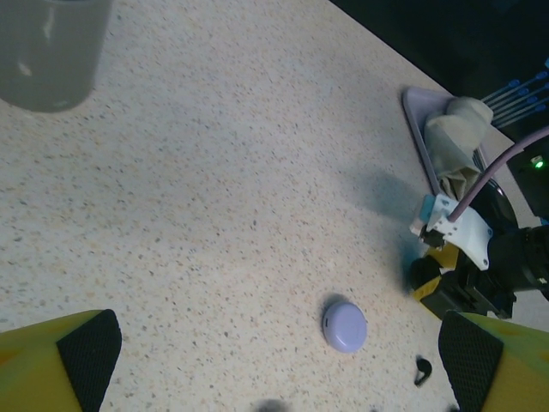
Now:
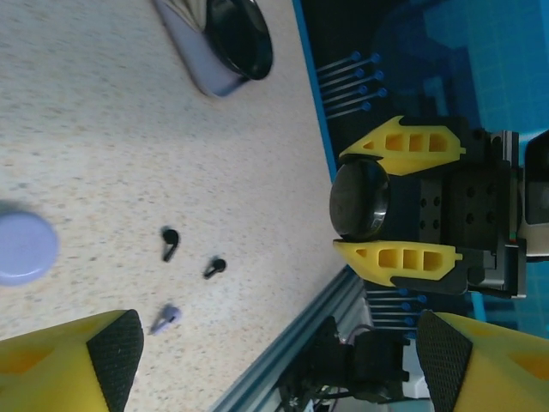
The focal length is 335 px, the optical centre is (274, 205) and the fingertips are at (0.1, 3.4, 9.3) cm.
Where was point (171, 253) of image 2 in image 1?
[422, 381]
